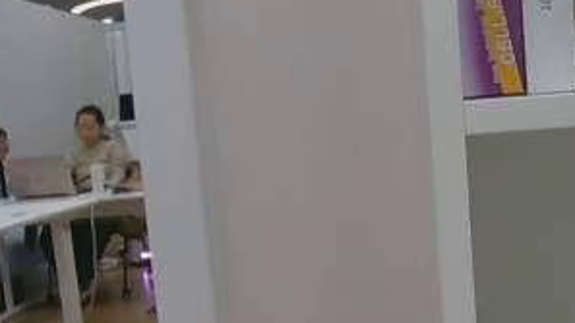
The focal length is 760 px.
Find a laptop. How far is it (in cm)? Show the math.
Pixel: (35, 178)
Edges: (6, 177), (70, 177)
Apparent span = 70 − 6 = 64 px
Real span ≈ 33.0 cm
Distance = focal length × real span ÷ apparent span = 760 × 33.0 ÷ 64 = 391.9 cm
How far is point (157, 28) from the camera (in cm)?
65.1
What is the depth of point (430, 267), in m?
0.669
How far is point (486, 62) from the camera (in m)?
0.460
